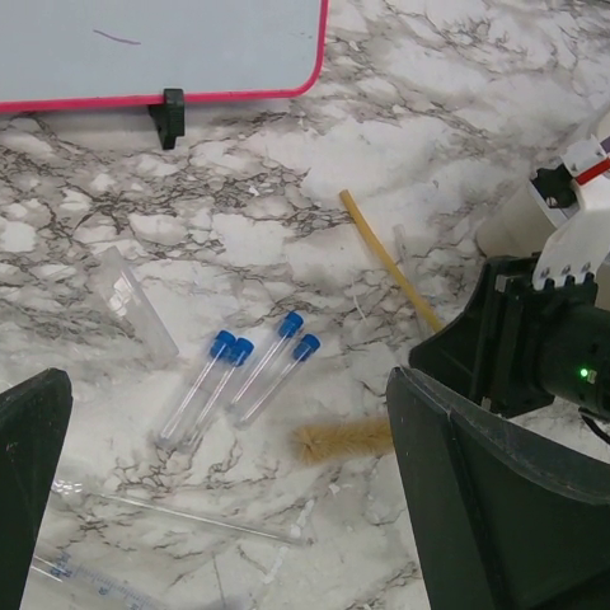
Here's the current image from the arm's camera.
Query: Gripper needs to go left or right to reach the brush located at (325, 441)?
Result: I'm going with right.
